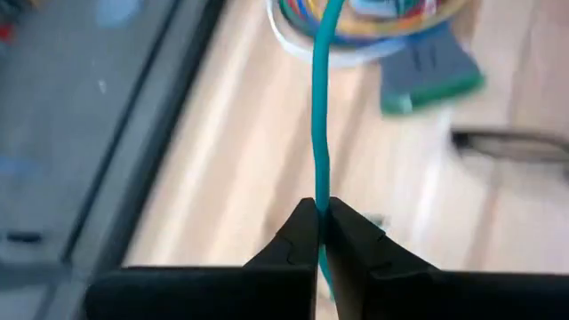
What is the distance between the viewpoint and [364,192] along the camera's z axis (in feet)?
0.815

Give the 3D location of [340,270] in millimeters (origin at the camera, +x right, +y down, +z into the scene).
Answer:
(14, 29, 77)

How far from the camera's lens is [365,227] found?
7.8cm

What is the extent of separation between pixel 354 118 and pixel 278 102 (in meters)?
0.079

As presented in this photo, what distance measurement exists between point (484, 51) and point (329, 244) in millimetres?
252

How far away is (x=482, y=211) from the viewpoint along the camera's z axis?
0.218 meters

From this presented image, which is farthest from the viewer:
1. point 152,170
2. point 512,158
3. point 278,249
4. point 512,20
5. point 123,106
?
point 123,106

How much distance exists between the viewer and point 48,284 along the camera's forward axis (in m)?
1.040

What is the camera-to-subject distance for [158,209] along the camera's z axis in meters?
0.310

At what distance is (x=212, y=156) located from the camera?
0.305 m

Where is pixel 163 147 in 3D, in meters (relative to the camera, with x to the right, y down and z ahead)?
(-0.138, -0.018, 0.320)

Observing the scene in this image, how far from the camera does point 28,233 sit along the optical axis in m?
1.478

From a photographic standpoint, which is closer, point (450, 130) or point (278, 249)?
point (278, 249)

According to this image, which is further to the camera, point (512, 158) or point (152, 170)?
point (152, 170)

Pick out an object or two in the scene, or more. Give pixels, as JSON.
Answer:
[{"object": "cord", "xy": [317, 106]}]

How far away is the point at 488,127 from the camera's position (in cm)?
23.0

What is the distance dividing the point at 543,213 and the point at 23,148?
2.363 m

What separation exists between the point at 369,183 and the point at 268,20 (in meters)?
0.216
